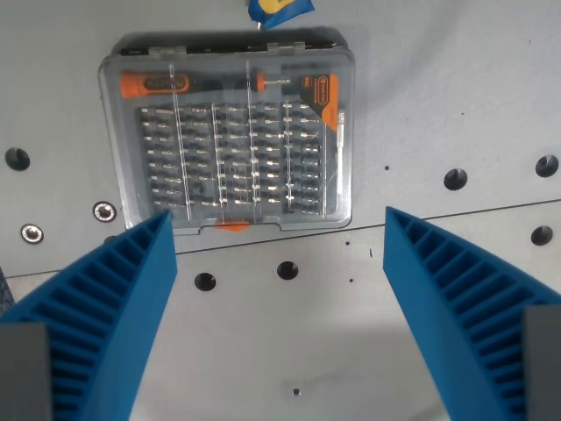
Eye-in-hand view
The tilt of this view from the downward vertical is 24°.
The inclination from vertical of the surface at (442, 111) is 90°.
